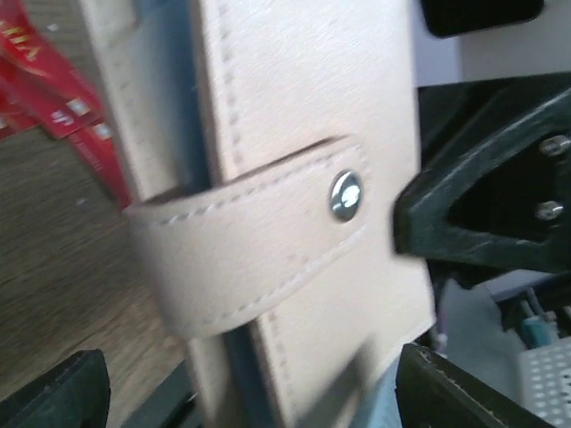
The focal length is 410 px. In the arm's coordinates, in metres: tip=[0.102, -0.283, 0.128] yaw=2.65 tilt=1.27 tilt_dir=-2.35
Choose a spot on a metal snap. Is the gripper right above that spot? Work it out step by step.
Metal snap: pixel (347, 190)
Going straight down, the gripper lands at: (252, 373)
Error right in the image ≈ -0.015 m, ignoring height (the point only appears right of the landing spot because of the viewpoint)
Error up in the image ≈ 0.019 m
Image right, in the arm's axes = (cos(yaw), sin(yaw)) = (cos(2.65), sin(2.65)) = (-0.882, 0.472)
Image up, in the arm's axes = (-sin(yaw), cos(yaw)) = (-0.472, -0.882)
Move = error right × image right + error up × image up = -0.015 × (-0.882, 0.472) + 0.019 × (-0.472, -0.882) = (0.004, -0.024) m
Target = tip + move = (0.102, -0.283) + (0.004, -0.024) = (0.106, -0.307) m
Length of the move = √(0.004² + (-0.024)²) = 0.024 m
Lined up (within 0.02 m)? 0.024 ≥ 0.02, so no
